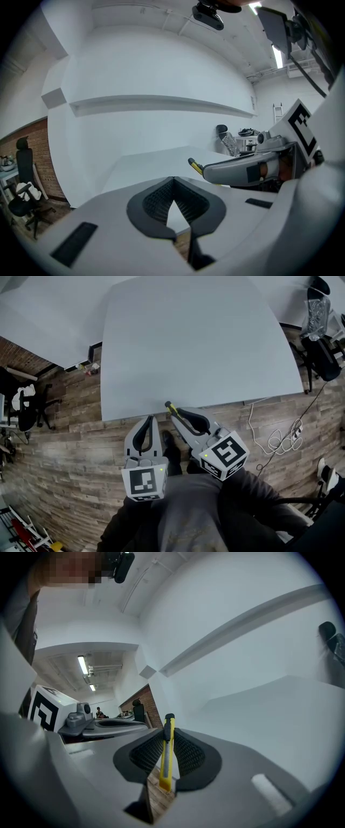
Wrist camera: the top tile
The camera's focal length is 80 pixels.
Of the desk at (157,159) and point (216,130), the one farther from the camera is point (216,130).
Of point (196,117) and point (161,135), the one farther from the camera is point (196,117).
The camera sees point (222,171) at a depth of 8.6cm.
